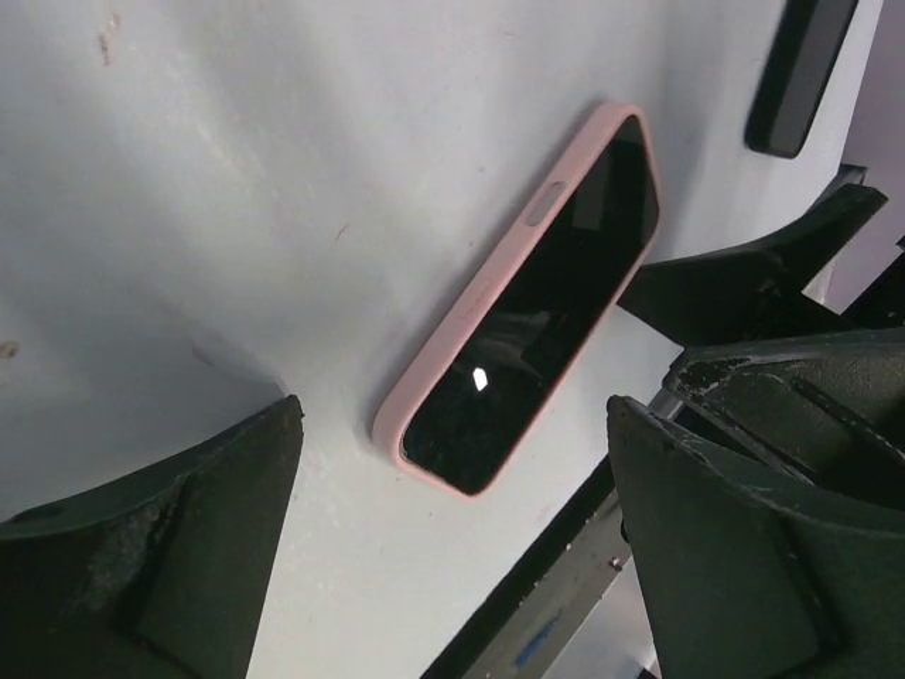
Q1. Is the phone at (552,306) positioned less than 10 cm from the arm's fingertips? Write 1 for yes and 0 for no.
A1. 1

